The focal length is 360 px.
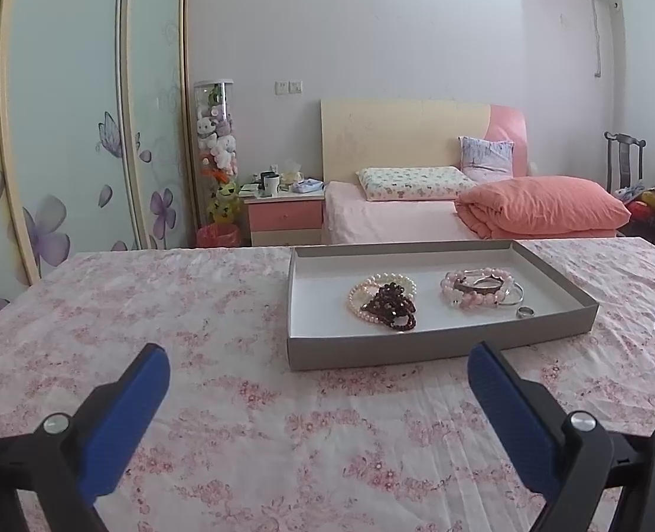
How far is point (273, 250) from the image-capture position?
564 mm

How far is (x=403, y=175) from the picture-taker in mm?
2070

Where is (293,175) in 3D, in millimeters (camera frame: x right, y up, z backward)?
(-214, 565, -2218)

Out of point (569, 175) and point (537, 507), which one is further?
point (569, 175)

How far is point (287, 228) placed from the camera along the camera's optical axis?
83.24 inches

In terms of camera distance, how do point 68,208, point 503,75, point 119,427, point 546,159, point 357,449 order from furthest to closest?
point 546,159, point 503,75, point 68,208, point 357,449, point 119,427

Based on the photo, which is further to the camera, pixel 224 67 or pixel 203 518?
pixel 224 67

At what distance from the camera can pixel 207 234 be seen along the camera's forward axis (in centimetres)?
205.3

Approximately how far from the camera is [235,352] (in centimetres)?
32.6

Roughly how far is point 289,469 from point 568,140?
122.87 inches

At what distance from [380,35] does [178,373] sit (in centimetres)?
238.9

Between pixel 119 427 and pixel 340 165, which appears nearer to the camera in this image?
pixel 119 427

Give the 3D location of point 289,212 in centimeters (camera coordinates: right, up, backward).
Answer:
(-21.8, 30.7, -207.9)

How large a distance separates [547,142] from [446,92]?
0.953 meters

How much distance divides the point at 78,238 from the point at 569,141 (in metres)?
3.251

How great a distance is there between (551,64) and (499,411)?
10.043 ft

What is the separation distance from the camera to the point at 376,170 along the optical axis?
2.138m

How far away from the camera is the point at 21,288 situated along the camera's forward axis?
0.714 meters

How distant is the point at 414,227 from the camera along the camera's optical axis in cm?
155.9

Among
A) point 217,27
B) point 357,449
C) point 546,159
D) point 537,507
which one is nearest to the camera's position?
point 537,507

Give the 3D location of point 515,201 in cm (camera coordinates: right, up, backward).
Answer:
(71.3, 23.5, -122.9)

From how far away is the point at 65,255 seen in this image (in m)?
0.976

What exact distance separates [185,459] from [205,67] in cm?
240.1
